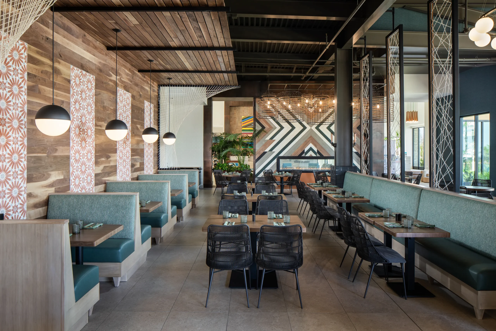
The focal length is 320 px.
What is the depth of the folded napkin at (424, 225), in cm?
384.8
